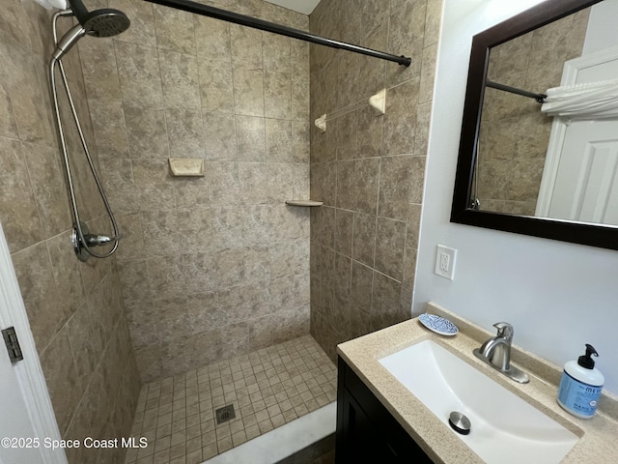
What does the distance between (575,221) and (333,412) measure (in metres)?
1.55

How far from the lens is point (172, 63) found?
4.73 ft

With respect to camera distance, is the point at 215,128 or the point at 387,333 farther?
the point at 215,128

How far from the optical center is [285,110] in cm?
179

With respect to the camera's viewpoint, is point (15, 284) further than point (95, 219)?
No

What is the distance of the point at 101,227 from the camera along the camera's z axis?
1296 millimetres

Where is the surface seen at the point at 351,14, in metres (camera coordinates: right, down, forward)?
(0.25, -1.25, 1.32)

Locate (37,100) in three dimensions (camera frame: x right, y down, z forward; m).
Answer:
(-0.97, -0.47, 0.82)

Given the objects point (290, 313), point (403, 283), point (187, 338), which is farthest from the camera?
point (290, 313)

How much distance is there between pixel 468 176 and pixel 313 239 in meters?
1.33

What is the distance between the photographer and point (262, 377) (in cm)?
181

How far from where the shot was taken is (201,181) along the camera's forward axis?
162 cm

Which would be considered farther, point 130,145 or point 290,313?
point 290,313

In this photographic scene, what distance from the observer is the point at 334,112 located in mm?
1519

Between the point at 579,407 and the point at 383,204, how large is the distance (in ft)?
2.99

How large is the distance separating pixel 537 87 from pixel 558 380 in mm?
857

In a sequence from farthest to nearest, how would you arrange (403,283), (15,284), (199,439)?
(199,439), (403,283), (15,284)

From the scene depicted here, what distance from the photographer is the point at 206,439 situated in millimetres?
1374

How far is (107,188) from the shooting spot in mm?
1421

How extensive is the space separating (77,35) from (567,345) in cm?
194

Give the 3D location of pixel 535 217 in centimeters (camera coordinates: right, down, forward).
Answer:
(67, -4, 68)

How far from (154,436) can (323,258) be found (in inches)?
60.9

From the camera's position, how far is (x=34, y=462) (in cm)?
64
